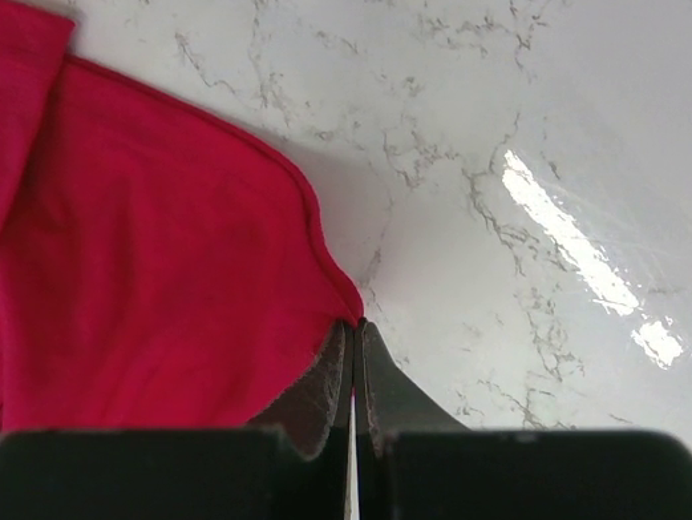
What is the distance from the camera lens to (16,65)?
0.186 meters

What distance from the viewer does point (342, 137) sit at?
180 millimetres

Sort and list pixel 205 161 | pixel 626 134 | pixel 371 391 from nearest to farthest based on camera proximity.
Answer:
1. pixel 371 391
2. pixel 626 134
3. pixel 205 161

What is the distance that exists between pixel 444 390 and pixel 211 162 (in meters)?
0.120

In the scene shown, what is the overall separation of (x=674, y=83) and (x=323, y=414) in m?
0.150

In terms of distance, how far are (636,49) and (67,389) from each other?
23.0 cm

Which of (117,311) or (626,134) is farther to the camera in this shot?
(117,311)

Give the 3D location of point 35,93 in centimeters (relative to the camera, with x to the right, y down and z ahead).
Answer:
(-11.0, -5.9, 18.6)

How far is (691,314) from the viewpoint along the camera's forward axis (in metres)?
0.171

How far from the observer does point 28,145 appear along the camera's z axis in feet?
0.617

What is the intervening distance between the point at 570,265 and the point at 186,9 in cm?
15.9

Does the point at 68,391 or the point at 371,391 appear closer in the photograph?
the point at 371,391

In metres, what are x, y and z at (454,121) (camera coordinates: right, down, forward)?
(0.036, -0.046, 0.172)

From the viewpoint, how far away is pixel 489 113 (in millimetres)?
169

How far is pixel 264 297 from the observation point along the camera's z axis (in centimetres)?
18.6

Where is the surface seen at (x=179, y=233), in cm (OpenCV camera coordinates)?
(-6.0, -1.0, 19.1)

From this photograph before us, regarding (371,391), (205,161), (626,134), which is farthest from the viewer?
(205,161)

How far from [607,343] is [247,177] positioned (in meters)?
0.140

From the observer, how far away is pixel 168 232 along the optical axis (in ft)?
0.627

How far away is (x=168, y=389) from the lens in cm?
19.8

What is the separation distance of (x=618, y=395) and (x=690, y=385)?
2.4cm

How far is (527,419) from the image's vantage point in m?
0.192

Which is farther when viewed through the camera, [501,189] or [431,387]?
[431,387]
